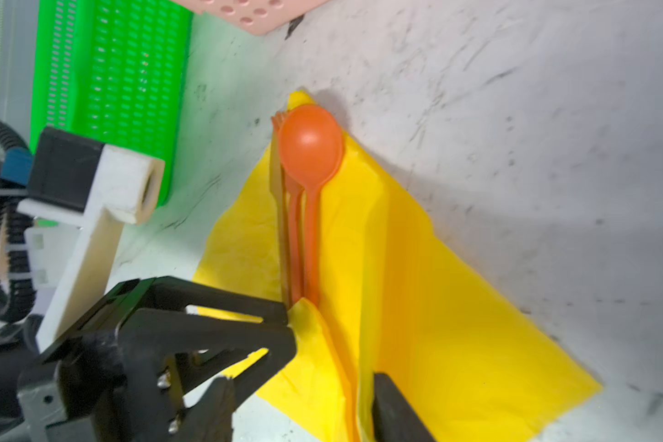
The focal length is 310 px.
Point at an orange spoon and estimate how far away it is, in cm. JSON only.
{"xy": [310, 134], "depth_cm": 17.3}
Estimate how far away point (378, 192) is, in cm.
15.5
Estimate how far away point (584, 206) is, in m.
0.109
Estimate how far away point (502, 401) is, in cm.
11.9
